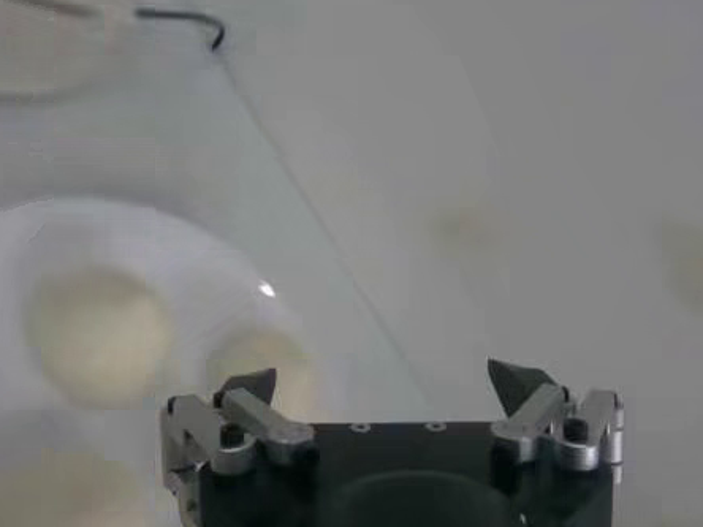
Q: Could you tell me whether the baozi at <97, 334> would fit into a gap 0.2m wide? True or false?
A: True
